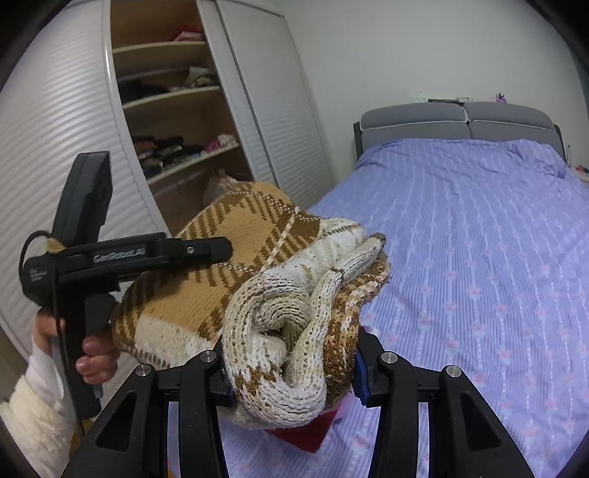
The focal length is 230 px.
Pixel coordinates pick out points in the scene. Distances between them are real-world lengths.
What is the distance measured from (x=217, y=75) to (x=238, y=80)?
163mm

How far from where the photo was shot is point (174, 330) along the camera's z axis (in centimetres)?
11.3

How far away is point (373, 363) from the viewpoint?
7.5cm

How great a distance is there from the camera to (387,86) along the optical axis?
4.777 feet

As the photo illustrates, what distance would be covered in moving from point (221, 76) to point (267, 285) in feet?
5.113

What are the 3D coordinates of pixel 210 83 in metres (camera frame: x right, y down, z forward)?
(-0.605, -1.181, 1.163)

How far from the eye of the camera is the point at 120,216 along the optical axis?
0.717 m

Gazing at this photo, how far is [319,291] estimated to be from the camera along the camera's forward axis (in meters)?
0.101

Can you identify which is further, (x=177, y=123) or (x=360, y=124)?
(x=360, y=124)

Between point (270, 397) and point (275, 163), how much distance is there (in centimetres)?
161.8

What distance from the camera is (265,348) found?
7.7 centimetres

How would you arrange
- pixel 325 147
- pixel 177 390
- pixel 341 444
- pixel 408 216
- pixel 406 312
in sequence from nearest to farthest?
pixel 177 390, pixel 341 444, pixel 406 312, pixel 408 216, pixel 325 147

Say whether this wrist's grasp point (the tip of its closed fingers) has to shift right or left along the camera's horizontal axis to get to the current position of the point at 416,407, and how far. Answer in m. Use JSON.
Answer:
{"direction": "right", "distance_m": 0.035}

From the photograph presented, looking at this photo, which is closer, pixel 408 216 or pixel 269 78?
pixel 408 216

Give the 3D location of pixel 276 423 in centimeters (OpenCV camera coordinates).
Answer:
(-0.7, 5.8, 6.1)

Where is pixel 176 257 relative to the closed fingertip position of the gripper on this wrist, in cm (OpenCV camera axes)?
(-7.8, -3.3, 0.1)

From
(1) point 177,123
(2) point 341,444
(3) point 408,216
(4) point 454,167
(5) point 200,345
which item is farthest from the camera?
(1) point 177,123

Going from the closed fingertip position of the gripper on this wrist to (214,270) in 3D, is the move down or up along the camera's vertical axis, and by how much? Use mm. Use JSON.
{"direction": "up", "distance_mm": 24}

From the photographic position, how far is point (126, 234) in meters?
0.746

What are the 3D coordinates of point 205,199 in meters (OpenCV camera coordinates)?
(-0.663, -0.391, 1.521)

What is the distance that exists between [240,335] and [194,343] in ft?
0.169

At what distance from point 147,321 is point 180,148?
53.90 inches

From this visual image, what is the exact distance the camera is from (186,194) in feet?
4.432

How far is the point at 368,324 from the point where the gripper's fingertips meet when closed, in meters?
0.278

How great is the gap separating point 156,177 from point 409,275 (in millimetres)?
1124

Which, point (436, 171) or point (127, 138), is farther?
point (436, 171)

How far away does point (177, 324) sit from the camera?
116 millimetres
